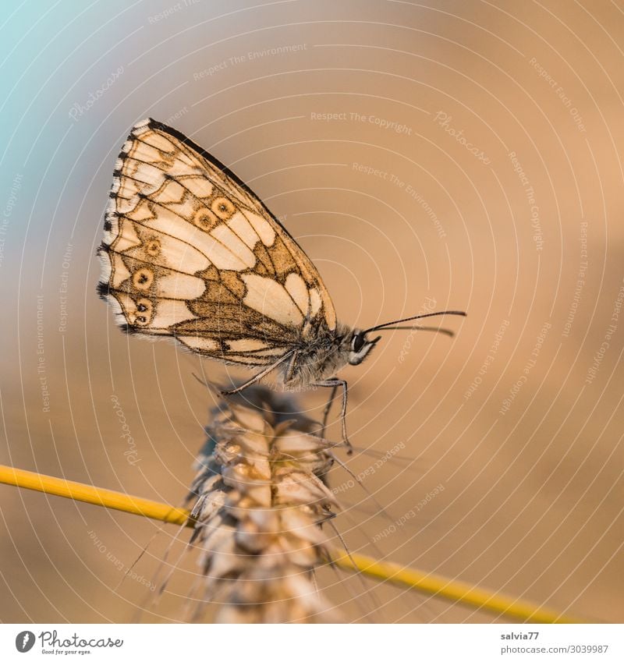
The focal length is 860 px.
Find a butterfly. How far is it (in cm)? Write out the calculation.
Pixel: (220, 268)
Endpoints: (114, 171), (348, 443)
Span in pixels = sqrt((348 - 114)^2 + (443 - 171)^2) = 359 px
Real span ≈ 4.4 cm
Distance = focal length * real span / span in pixels = 860 * 4.4 / 359 = 10.5 cm
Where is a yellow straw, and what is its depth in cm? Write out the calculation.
Pixel: (450, 589)
Endpoints: (335, 558), (579, 621)
Span in pixels = sqrt((579 - 335)^2 + (621 - 558)^2) = 252 px
Real span ≈ 2.7 cm
Distance = focal length * real span / span in pixels = 860 * 2.7 / 252 = 9.2 cm
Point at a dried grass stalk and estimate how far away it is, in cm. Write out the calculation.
Pixel: (264, 511)
Endpoints: (259, 387), (266, 621)
Span in pixels = sqrt((266 - 259)^2 + (621 - 387)^2) = 234 px
Real span ≈ 2.2 cm
Distance = focal length * real span / span in pixels = 860 * 2.2 / 234 = 8.1 cm
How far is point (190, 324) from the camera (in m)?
0.11
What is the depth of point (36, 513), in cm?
10.1
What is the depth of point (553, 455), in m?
0.11
